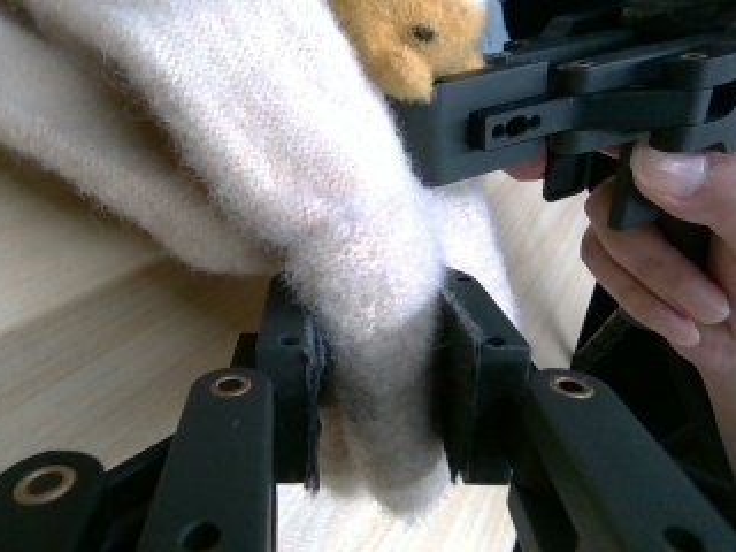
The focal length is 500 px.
1. Tell me how far into the scene the surface at x=415, y=113 sits, measured from the camera.
[a] 4 inches
[b] 7 inches
[c] 2 inches
[d] 3 inches
a
2. does the camera sit more than 7 inches from the surface at x=256, y=192
[a] No
[b] Yes
a
3. How far from the camera would you say the surface at x=19, y=451 is?
[a] 4 inches
[b] 2 inches
a
4. how far is the surface at x=555, y=104 from the surface at x=97, y=419 in real life
[a] 10 inches
[b] 5 inches
b
5. Where along the depth axis is the surface at x=555, y=104, counting from the camera?
[a] 5 inches
[b] 13 inches
[c] 8 inches
[d] 3 inches
a
6. Say which is nearer to the lens: the surface at x=594, y=123 or the surface at x=97, y=419.
[a] the surface at x=97, y=419
[b] the surface at x=594, y=123
a
7. Is the surface at x=26, y=67 in excess of 5.7 inches from the lens?
[a] Yes
[b] No
b
8. How far from the surface at x=26, y=67 is the surface at x=19, y=451? (in inches) A rough figure will do.
3 inches
